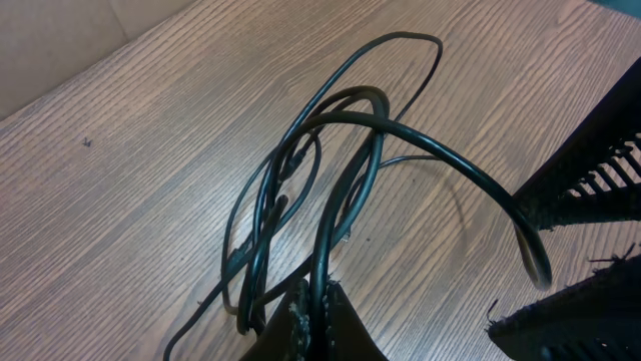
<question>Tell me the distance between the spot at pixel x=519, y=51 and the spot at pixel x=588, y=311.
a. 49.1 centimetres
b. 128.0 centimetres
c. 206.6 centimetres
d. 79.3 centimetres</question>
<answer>a</answer>
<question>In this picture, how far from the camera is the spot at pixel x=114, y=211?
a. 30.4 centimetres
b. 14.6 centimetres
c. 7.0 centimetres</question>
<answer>a</answer>
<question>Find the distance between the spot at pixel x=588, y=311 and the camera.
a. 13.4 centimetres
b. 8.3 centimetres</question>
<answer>b</answer>
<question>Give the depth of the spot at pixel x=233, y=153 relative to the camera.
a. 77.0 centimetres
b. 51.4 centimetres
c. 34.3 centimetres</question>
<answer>c</answer>
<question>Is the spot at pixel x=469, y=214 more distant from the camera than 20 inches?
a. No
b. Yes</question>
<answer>a</answer>
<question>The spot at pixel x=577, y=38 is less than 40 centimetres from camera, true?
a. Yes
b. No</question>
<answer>b</answer>
